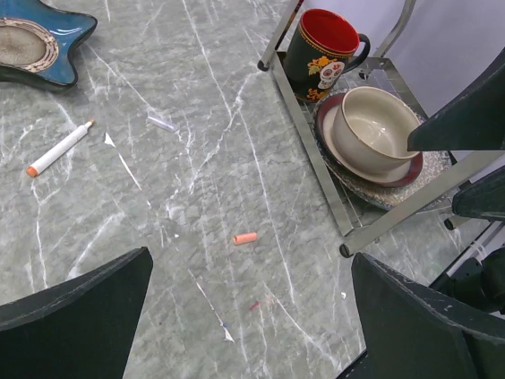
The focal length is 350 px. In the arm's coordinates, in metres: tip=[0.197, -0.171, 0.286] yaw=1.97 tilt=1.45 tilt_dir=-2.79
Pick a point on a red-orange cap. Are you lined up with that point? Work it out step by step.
Red-orange cap: at (245, 237)
Where the gripper would land if it went straight down: (158, 362)
Error right in the image ≈ 0.085 m
Error up in the image ≈ 0.162 m
Image right, in the arm's axes = (cos(yaw), sin(yaw)) = (cos(1.97), sin(1.97)) = (-0.389, 0.921)
Image up, in the arm's axes = (-sin(yaw), cos(yaw)) = (-0.921, -0.389)
Move = error right × image right + error up × image up = 0.085 × (-0.389, 0.921) + 0.162 × (-0.921, -0.389) = (-0.182, 0.015) m
Goal = tip + move = (0.197, -0.171) + (-0.182, 0.015) = (0.015, -0.156) m
Distance to move = √((-0.182)² + 0.015²) = 0.183 m
Lined up (within 0.02 m)? 0.183 ≥ 0.02, so no
